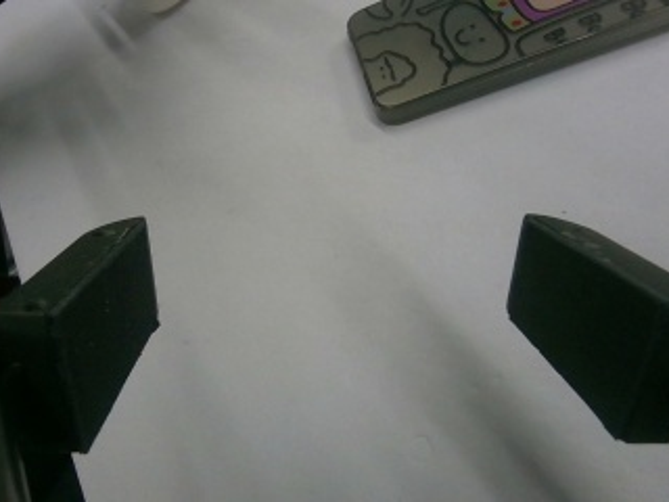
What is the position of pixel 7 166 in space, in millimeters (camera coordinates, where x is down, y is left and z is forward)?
(-56, 218, 285)

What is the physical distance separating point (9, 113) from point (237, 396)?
30.9 centimetres

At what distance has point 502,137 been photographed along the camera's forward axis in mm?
182

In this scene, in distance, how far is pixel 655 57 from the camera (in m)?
0.181

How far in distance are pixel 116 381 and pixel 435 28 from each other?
200mm

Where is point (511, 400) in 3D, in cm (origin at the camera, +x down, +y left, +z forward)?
(4.3, -5.0, 13.3)

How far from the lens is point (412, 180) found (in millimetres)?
183

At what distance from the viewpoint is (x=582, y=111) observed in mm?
178

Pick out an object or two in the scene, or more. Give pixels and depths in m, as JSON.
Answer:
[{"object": "phone case", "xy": [529, 47], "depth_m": 0.187}]

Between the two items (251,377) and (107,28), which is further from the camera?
(107,28)

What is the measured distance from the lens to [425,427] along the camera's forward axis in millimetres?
135

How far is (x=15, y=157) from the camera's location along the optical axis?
0.940 ft

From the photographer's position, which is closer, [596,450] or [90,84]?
[596,450]

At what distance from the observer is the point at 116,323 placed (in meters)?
0.079

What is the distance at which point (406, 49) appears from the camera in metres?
0.208

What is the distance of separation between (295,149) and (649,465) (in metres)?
0.167

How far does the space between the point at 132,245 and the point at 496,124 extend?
0.498 ft
